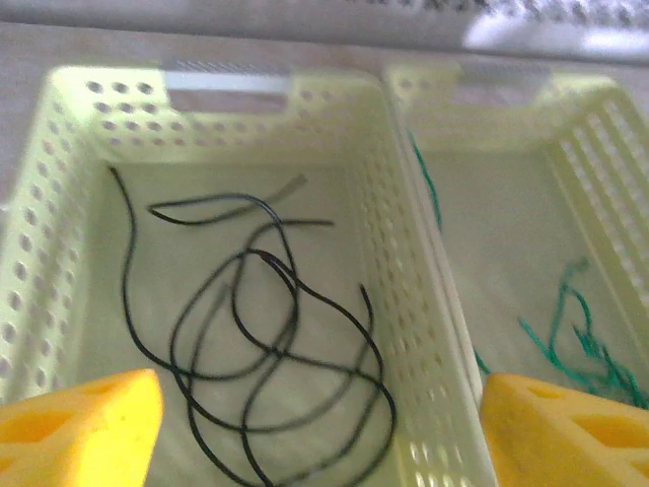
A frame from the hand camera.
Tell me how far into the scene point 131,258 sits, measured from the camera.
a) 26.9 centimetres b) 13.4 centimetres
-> a) 26.9 centimetres
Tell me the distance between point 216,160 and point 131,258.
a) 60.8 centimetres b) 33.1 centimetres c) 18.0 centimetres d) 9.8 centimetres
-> d) 9.8 centimetres
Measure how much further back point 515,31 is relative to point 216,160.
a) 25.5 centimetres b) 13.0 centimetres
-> b) 13.0 centimetres
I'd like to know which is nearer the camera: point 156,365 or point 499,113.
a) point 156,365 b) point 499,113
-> a) point 156,365
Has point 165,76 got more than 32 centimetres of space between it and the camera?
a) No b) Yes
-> a) No
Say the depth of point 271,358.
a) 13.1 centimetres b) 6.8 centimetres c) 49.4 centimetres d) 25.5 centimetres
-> d) 25.5 centimetres
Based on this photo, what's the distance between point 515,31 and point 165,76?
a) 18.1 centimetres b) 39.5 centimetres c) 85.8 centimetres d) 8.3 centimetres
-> b) 39.5 centimetres
